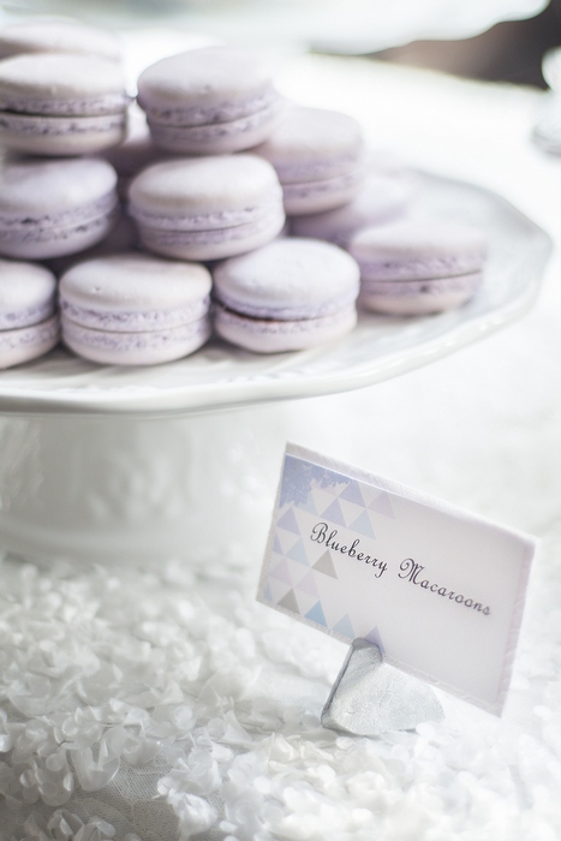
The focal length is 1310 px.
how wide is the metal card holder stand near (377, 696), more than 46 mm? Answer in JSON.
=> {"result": false}
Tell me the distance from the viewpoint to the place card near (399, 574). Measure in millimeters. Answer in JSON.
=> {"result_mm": 351}
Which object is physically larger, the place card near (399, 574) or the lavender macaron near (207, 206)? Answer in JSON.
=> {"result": "place card"}
